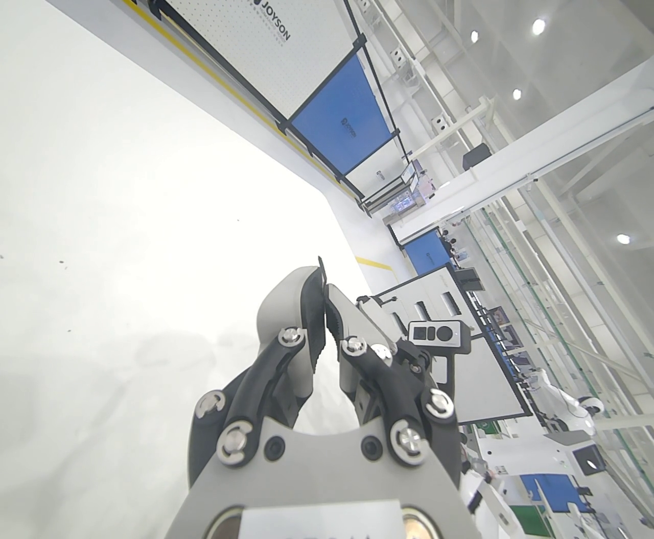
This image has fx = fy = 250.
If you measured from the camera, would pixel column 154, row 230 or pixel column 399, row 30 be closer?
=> That's pixel column 154, row 230.
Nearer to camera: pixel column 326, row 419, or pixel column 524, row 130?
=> It looks like pixel column 326, row 419 is nearer.
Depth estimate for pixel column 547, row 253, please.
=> 4.38 m.
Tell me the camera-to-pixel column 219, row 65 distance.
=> Around 1.78 m.
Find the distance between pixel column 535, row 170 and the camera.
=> Approximately 3.12 m.
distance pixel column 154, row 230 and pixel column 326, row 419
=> About 0.29 m apart.
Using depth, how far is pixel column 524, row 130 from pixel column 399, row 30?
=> I get 3.30 m.
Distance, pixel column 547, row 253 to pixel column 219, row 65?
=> Straight line: 5.84 m.
